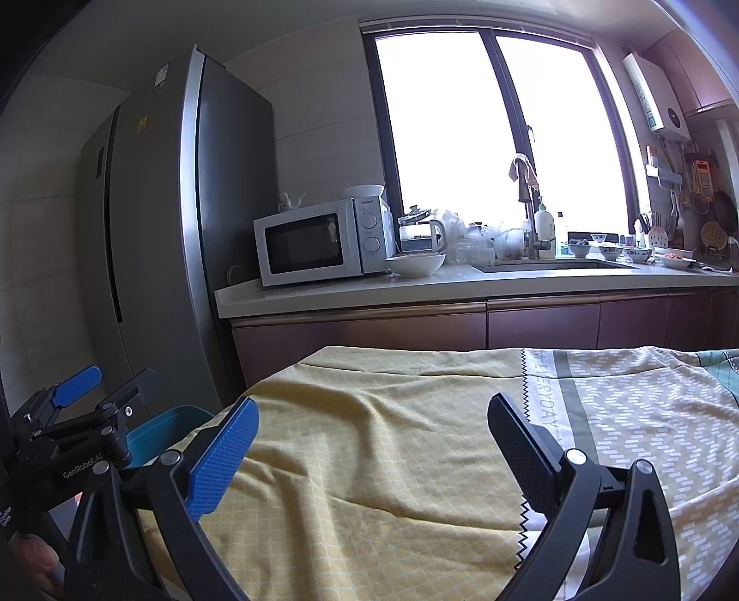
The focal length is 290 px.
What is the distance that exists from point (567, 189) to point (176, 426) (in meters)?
1.766

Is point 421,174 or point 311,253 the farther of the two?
point 421,174

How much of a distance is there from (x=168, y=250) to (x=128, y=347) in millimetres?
510

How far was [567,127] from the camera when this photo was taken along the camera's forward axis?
0.974m

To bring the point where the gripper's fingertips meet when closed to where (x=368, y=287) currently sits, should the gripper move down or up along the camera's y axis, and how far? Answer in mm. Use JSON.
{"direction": "up", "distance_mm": 119}

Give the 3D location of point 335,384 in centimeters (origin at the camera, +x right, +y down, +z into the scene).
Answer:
(-5.3, 9.2, 40.1)

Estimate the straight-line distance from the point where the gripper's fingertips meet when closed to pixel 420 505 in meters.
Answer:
0.123

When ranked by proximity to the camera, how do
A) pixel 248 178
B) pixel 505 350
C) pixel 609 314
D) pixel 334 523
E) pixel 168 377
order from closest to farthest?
pixel 334 523, pixel 505 350, pixel 609 314, pixel 168 377, pixel 248 178

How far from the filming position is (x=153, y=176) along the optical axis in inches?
24.01

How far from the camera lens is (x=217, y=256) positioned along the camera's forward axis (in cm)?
80.0

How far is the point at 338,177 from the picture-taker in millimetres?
1167

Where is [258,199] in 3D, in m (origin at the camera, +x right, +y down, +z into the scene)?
(-0.473, -0.508, 1.042)

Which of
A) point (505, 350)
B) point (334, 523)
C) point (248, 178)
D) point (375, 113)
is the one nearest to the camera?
point (334, 523)

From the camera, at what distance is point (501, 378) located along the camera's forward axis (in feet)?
1.149

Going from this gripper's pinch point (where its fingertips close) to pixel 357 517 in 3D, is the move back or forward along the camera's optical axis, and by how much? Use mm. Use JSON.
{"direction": "forward", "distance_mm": 49}

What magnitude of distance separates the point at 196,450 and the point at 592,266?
131.9 centimetres

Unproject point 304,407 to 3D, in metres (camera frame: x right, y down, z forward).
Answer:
(-0.085, 0.111, 0.342)

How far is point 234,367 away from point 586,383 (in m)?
0.924

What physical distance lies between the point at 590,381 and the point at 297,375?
0.434 meters

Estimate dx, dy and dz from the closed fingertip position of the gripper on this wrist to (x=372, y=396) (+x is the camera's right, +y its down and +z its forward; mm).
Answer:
(0, 56, 208)

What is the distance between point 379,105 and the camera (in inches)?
43.38

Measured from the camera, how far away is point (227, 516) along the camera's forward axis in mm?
172

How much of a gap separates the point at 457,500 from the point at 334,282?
766 millimetres

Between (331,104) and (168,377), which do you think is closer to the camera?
(168,377)

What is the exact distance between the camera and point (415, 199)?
1240mm

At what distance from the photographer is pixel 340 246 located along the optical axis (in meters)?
0.863

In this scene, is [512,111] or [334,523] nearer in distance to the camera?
[334,523]
